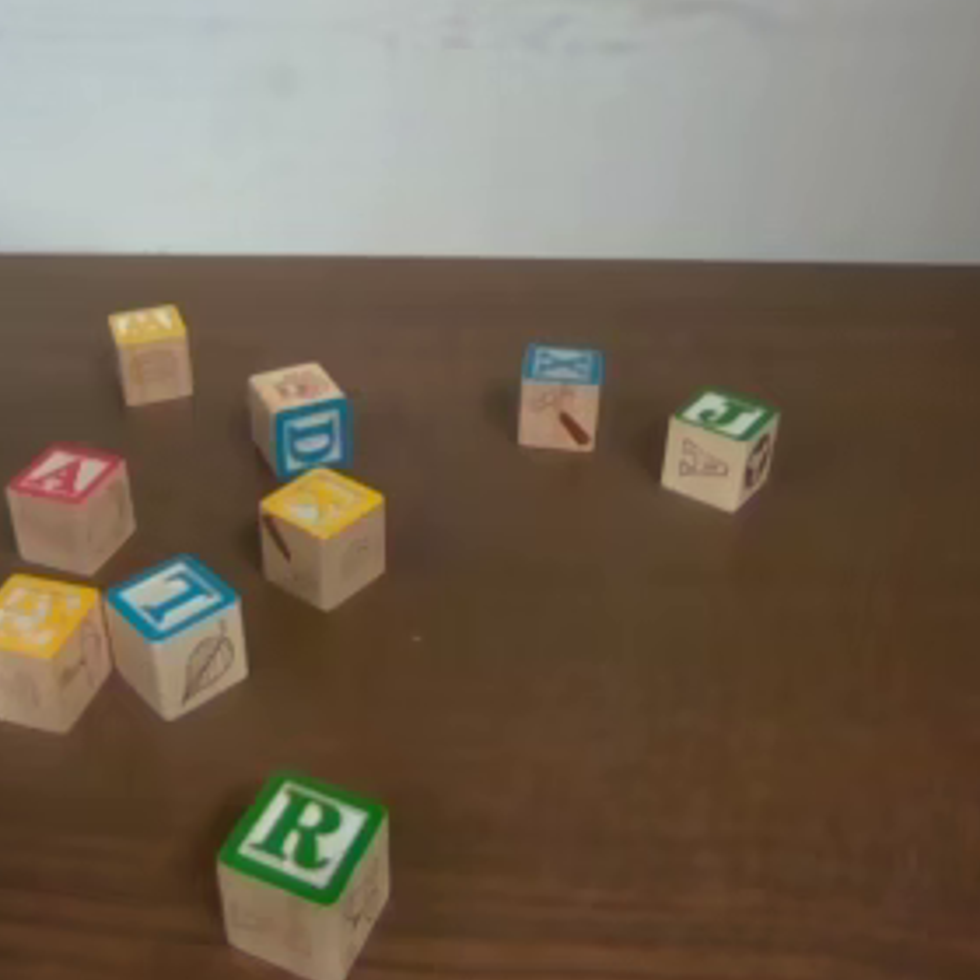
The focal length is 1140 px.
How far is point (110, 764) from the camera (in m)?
0.32
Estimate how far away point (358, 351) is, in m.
0.54
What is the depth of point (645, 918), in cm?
27.3
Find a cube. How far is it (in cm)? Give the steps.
Location: (309, 841)
Endpoints: (270, 959), (340, 788)
Size in the image = √((340 − 270)² + (959 − 788)²) = 185 px
Physical size ≈ 4.2 cm
Depth = focal length × physical size / size in the image = 1140 × 4.2 / 185 = 25.9 cm
